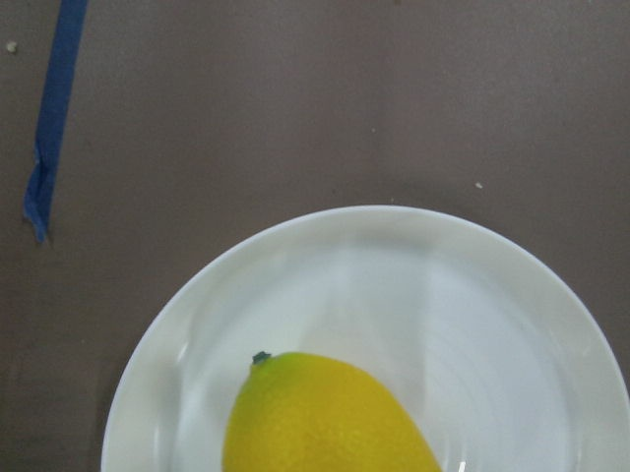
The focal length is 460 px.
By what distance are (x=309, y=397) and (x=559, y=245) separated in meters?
0.118

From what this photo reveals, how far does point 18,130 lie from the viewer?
6.63 inches

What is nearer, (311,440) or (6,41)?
(311,440)

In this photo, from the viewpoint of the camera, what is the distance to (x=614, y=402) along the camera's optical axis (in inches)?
6.61

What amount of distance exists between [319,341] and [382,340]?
0.024 m

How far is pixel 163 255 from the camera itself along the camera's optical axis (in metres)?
0.172

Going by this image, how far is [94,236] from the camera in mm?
171

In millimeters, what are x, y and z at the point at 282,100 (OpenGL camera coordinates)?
(-13, 53, -175)

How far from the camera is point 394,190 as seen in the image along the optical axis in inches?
7.00

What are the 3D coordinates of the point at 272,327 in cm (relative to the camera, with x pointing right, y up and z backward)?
(-1.6, -3.3, -17.1)

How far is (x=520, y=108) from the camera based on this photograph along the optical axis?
181 millimetres

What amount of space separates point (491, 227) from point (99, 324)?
154 mm

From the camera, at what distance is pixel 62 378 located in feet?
0.558

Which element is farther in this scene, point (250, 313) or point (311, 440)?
point (250, 313)

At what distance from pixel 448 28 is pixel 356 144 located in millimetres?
58

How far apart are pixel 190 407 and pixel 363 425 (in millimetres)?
71

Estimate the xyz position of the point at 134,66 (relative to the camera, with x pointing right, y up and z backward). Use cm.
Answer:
(-6.8, 6.5, -17.1)

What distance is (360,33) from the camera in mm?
176

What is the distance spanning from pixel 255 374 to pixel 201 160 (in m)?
0.081

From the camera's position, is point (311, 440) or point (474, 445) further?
point (474, 445)

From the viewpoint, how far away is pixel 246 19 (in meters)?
0.174
